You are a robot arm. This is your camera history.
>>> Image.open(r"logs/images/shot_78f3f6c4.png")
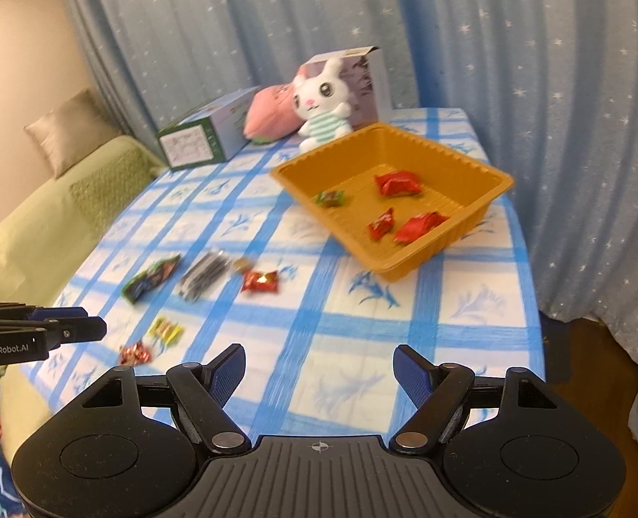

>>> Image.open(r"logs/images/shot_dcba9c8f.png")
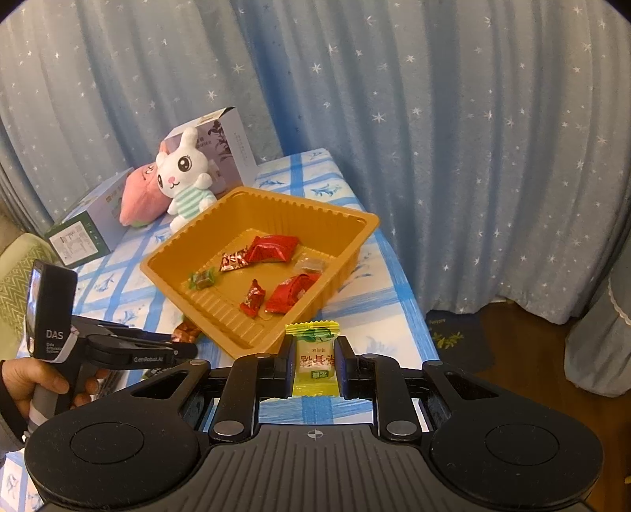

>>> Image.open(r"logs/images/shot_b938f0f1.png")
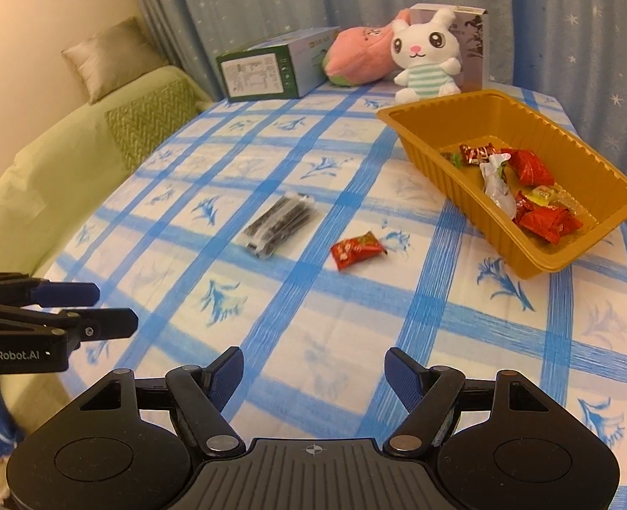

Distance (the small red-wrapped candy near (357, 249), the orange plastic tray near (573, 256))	185 mm
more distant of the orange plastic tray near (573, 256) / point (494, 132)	Point (494, 132)
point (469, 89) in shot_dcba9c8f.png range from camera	558 mm
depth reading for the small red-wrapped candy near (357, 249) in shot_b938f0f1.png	279 mm
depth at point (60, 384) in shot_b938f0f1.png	254 mm
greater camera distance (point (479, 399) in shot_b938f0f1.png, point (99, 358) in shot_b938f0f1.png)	Point (99, 358) in shot_b938f0f1.png
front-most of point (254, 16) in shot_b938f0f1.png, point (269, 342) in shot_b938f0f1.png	Point (269, 342) in shot_b938f0f1.png
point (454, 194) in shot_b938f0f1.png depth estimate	297 mm
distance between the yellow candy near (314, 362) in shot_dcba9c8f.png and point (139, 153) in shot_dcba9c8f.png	1005 mm
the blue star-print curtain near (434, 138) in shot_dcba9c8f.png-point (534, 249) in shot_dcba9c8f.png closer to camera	The blue star-print curtain near (434, 138) in shot_dcba9c8f.png
